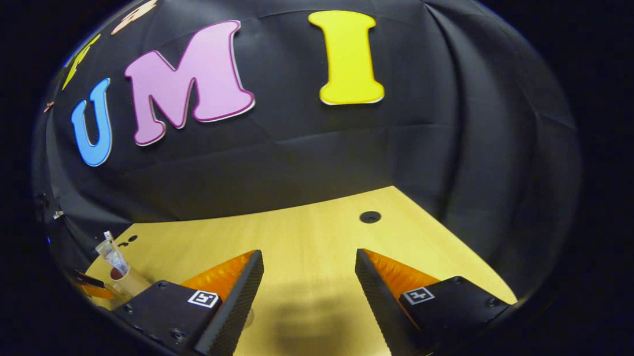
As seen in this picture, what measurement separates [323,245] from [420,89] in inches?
21.10

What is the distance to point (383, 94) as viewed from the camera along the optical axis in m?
0.420

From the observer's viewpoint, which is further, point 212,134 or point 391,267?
point 212,134

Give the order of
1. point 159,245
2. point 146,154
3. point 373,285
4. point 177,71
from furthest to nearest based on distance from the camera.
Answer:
point 159,245 → point 146,154 → point 177,71 → point 373,285

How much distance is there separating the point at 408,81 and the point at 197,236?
0.803m

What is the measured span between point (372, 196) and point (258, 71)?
49.5 cm

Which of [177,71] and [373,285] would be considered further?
[177,71]

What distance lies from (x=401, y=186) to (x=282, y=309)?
20.82 inches

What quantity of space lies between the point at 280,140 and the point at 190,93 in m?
0.264

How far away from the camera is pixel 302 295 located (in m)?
0.254

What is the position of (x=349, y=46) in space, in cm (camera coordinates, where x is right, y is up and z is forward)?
(9.0, 36.2, 34.1)

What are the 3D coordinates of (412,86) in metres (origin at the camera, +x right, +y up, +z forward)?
(0.276, 0.284, 0.415)

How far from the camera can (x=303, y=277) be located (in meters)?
0.296

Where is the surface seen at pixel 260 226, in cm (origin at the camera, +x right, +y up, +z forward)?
(-15.5, -15.5, 48.9)

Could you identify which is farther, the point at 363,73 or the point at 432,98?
the point at 432,98

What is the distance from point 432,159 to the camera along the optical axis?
51.7cm

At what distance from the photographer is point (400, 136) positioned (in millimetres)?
488

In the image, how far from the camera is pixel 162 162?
38.5 cm

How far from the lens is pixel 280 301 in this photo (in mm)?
240

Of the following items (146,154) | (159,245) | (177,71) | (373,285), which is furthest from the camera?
(159,245)

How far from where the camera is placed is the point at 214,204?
512 millimetres

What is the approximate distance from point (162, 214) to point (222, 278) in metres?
0.663

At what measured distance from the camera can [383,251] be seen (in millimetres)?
330
